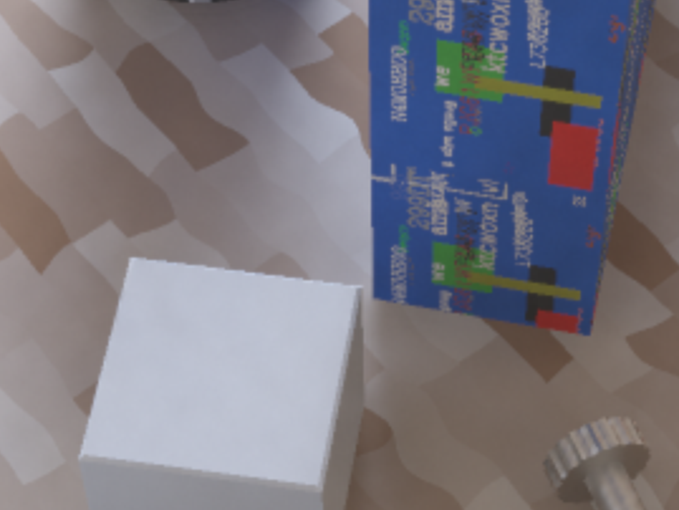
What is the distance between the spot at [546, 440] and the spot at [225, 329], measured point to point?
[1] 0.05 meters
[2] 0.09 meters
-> 2
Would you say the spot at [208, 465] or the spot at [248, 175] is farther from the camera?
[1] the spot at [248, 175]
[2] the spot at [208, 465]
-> 1
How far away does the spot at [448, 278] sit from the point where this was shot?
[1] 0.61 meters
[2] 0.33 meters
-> 1
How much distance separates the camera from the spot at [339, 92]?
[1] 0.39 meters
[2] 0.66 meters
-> 2
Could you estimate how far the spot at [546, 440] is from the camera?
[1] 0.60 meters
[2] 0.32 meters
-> 1
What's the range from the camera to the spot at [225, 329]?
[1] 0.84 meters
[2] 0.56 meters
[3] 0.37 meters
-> 2
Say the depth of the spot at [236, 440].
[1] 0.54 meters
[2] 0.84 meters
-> 1
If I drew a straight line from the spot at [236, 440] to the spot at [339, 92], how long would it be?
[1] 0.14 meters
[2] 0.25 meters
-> 1
